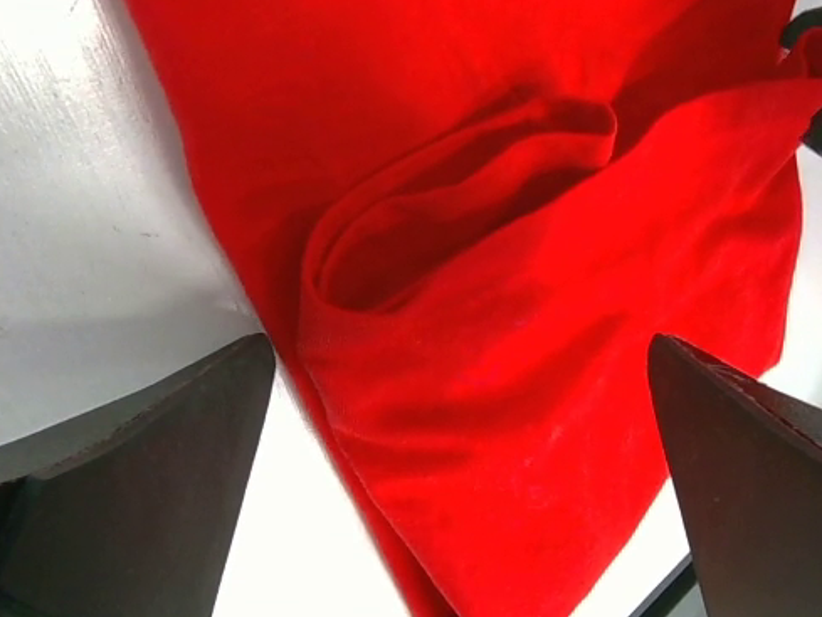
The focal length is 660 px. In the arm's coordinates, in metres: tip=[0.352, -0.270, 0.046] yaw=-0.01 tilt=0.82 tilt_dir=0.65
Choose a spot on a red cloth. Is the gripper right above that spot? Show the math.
Red cloth: pixel (491, 108)
Going straight down, the gripper lands at: (438, 341)
Gap right in the image ≈ 0.021 m
Gap up in the image ≈ 0.050 m
Image right, in the arm's axes = (cos(yaw), sin(yaw)) = (cos(-0.01), sin(-0.01)) = (1.000, -0.010)
Image up, in the arm's axes = (-sin(yaw), cos(yaw)) = (0.010, 1.000)
Move = gap right × image right + gap up × image up = 0.021 × (1.000, -0.010) + 0.050 × (0.010, 1.000) = (0.022, 0.050) m
New position = tip + move = (0.352, -0.270) + (0.022, 0.050) = (0.374, -0.220) m
Distance to move = √(0.022² + 0.050²) = 0.055 m
Lined up (within 0.02 m)? 0.055 ≥ 0.02, so no
